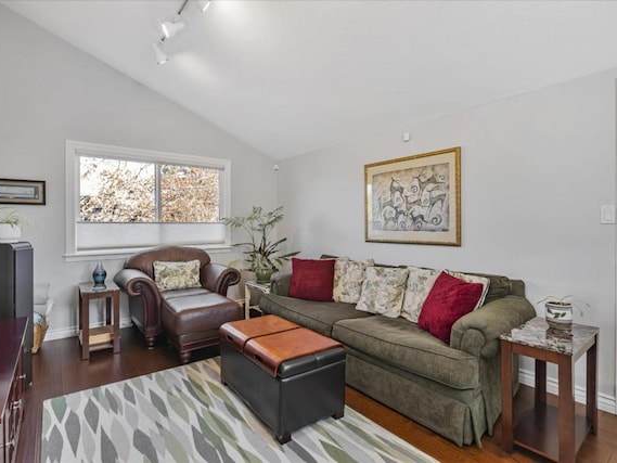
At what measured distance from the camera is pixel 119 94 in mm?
3867

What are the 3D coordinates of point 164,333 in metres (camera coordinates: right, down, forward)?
(-1.49, 1.05, 3.41)

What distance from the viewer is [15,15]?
3301mm

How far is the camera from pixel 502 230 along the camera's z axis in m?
2.71

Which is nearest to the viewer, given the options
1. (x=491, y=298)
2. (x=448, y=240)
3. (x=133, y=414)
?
(x=133, y=414)

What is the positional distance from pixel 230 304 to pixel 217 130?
2.57 metres

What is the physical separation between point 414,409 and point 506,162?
1954 mm

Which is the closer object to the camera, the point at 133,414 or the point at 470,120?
the point at 133,414

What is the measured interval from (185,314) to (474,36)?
10.1ft

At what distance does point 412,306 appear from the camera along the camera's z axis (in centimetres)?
277

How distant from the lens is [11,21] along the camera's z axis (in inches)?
129

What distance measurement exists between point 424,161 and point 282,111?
1672mm

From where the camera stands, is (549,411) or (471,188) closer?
(549,411)

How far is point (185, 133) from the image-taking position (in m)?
4.36

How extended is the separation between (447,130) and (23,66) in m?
4.25

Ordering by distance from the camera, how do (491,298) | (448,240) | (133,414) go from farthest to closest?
(448,240) → (491,298) → (133,414)

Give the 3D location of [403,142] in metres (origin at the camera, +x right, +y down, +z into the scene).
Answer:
(0.95, -0.89, 3.39)

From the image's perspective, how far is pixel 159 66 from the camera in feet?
11.7

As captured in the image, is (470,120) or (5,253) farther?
(470,120)

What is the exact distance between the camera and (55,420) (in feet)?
6.68

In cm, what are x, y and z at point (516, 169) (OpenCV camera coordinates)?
(159, -47, 263)

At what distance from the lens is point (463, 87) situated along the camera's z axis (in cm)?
269

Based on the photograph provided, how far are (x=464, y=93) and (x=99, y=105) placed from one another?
378 centimetres
